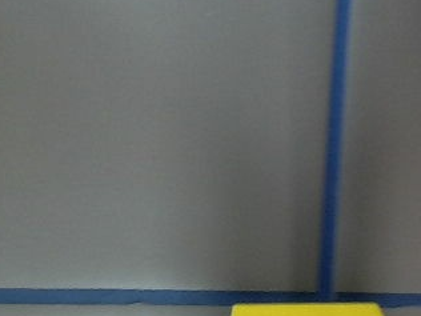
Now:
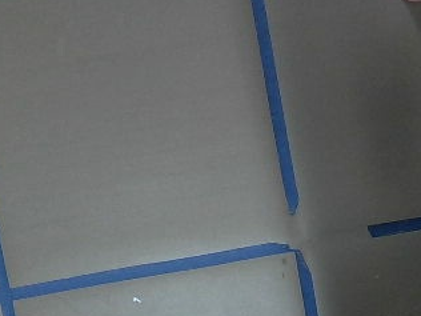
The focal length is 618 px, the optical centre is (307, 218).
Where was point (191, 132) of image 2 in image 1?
out of view
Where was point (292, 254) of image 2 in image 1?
out of view
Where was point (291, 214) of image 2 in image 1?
out of view
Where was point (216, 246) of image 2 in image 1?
out of view
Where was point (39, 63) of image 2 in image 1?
out of view
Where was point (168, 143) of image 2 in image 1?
out of view
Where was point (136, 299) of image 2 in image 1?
out of view
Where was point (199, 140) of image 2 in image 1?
out of view
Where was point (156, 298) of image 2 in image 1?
out of view
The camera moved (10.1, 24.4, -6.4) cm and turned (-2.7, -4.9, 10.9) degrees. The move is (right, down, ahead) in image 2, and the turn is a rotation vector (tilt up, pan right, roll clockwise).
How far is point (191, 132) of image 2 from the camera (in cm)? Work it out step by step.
In image 1: out of view, so can't triangulate
Depth ~ 48.8 cm
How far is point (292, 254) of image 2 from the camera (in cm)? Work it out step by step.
In image 1: out of view, so can't triangulate
Depth ~ 49.5 cm
